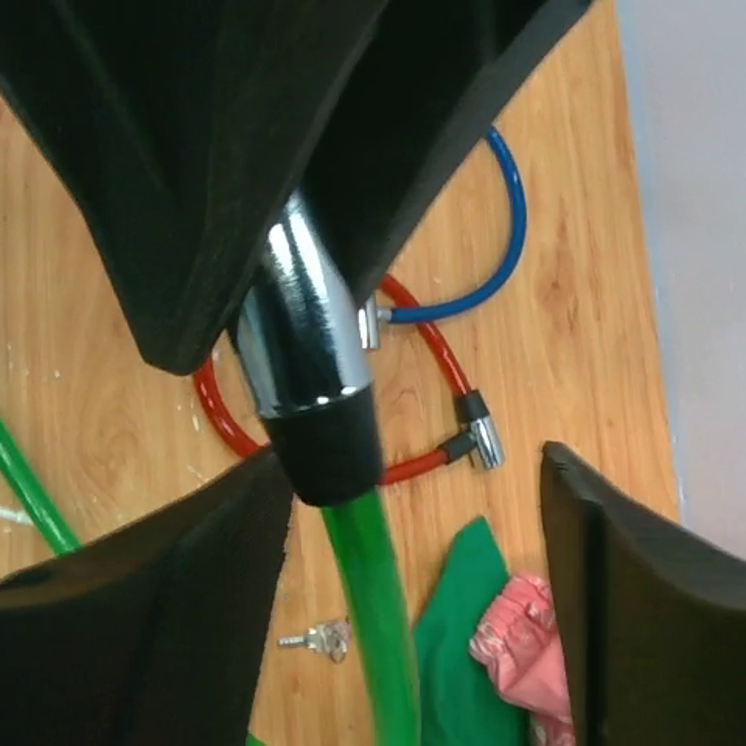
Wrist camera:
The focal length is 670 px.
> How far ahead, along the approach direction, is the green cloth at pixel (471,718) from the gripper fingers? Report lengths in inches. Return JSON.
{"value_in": 1.6}
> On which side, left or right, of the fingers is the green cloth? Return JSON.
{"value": "right"}
